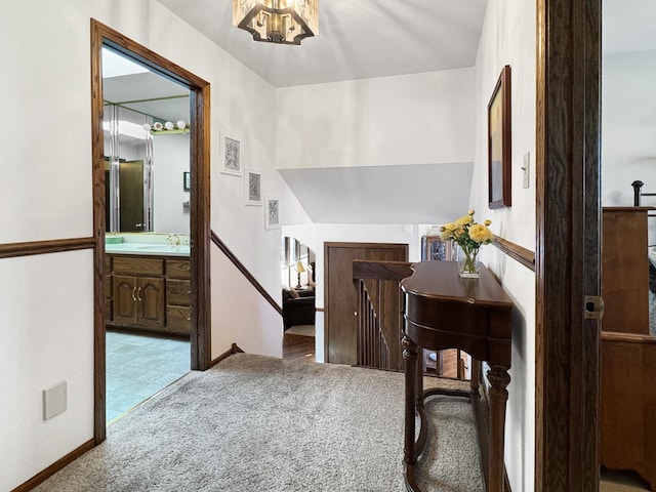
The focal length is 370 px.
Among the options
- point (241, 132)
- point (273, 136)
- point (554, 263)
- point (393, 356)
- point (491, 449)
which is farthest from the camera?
point (393, 356)

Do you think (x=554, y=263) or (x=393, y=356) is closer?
(x=554, y=263)

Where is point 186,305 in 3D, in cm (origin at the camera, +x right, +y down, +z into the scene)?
(-143, 60, 368)

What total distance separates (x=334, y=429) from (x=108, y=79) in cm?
372

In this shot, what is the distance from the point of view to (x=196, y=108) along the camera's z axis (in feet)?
8.91

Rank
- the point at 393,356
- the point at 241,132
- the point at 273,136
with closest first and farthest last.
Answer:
the point at 241,132 → the point at 273,136 → the point at 393,356

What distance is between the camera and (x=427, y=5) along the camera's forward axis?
2254mm

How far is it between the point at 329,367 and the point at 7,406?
6.17 feet

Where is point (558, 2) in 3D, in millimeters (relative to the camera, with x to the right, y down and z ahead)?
(637, -673, 1014)

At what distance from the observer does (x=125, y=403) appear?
2428mm

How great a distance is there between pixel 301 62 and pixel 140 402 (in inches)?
112

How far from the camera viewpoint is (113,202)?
4.36m

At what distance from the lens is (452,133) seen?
3.31 m

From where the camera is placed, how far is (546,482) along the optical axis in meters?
1.04

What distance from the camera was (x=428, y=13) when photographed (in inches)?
92.3

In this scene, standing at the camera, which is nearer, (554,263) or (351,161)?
(554,263)

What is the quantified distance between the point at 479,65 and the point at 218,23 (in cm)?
194

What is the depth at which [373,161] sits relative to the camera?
3533 millimetres

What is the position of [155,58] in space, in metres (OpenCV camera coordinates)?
(-1.06, -1.15, 2.24)

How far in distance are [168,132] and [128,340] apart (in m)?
2.39

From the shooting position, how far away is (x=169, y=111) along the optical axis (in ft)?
14.0

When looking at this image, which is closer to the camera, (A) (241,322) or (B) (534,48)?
(B) (534,48)

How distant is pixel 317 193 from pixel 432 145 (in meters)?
1.42
